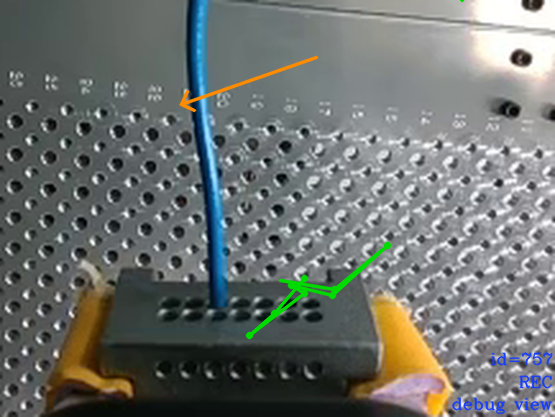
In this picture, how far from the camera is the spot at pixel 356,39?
Its depth is about 17.3 inches.
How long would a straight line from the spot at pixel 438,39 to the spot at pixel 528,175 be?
Best guess: 3.9 inches.
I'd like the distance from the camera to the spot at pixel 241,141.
Around 17.9 inches.
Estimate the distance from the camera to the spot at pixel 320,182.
It's about 18.4 inches away.
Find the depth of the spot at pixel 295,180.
Maybe 18.3 inches.
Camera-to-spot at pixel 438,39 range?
It's roughly 17.4 inches from the lens.
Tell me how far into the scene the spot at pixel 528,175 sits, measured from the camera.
The camera is 18.6 inches from the spot at pixel 528,175.
